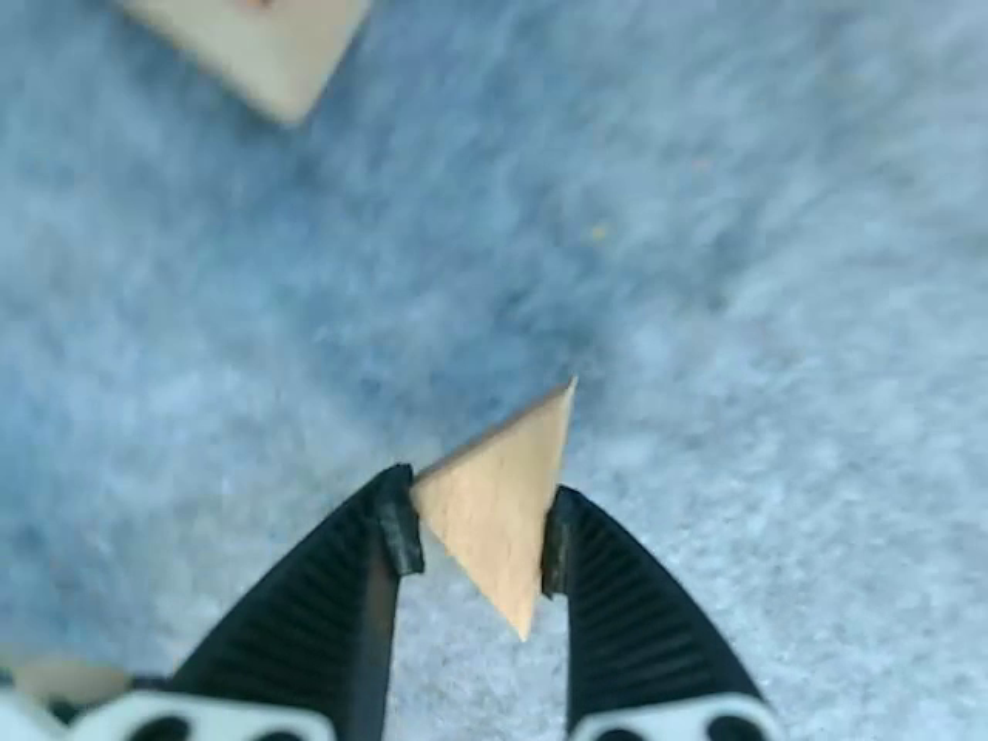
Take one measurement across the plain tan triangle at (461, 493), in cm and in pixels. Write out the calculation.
Real size ≈ 2.3 cm
Edge pixels: (415, 485), (547, 508)
Size in pixels = √((547 - 415)² + (508 - 485)²) = 134 px
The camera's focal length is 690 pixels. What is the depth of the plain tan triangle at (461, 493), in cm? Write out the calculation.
Distance from the camera = focal length · real size / size in pixels = 690 · 2.3 / 134 = 11.8 cm
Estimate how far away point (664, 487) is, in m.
0.130
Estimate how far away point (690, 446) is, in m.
0.127
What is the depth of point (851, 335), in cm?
11.7
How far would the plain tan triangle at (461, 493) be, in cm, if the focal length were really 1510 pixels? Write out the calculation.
Distance from the camera = focal length · real size / size in pixels = 1510 · 2.3 / 134 = 25.9 cm
